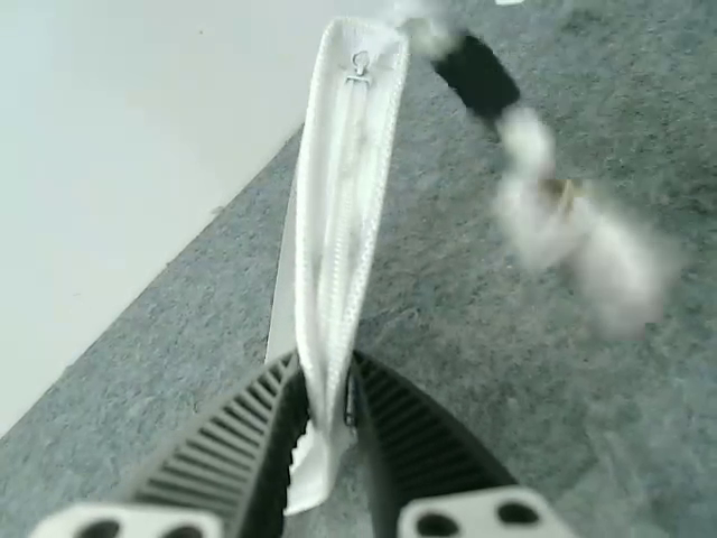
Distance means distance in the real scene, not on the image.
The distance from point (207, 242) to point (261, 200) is 2.4 inches.
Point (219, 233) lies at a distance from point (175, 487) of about 15.0 inches.
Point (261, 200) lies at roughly 17.4 inches from the camera.
